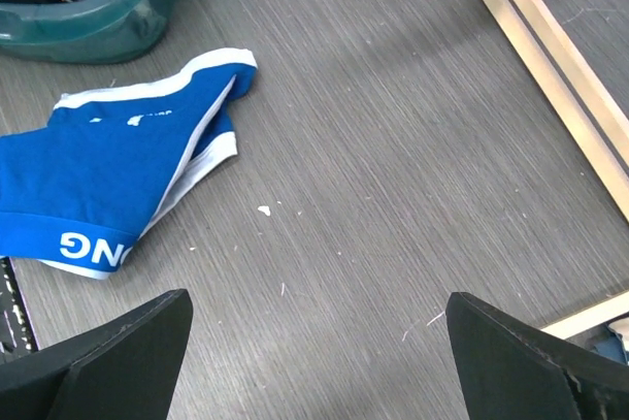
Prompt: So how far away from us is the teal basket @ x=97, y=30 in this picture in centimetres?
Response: 32.3

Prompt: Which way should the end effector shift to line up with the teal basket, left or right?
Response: left

